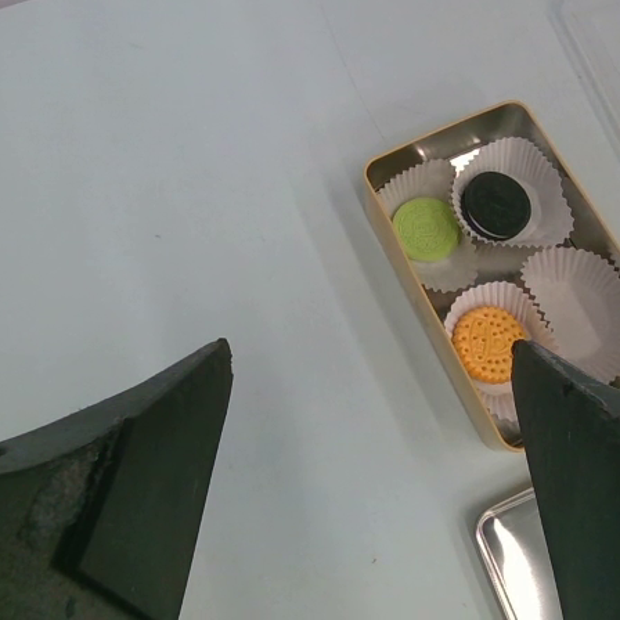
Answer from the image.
To centre the orange cookie @ x=486, y=332 in the next shot, should the wrist yaw left or right?
[A] right
[B] left
-> [A]
If you faced the camera, which of your ears, right or left, would be farther from the tan box @ x=507, y=121?
[A] right
[B] left
-> [A]
